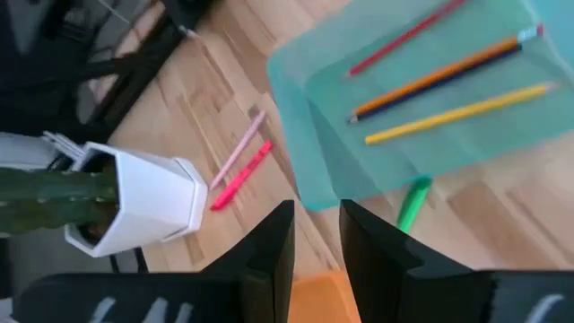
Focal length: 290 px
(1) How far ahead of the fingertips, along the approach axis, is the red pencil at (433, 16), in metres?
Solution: 0.250
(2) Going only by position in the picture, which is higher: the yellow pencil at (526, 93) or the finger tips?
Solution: the yellow pencil at (526, 93)
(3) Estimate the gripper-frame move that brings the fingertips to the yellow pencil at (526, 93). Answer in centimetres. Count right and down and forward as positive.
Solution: 20.0, -2.2, 17.0
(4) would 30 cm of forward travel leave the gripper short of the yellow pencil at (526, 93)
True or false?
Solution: false
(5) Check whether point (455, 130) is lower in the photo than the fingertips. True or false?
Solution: false
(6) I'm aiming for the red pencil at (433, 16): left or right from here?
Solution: right
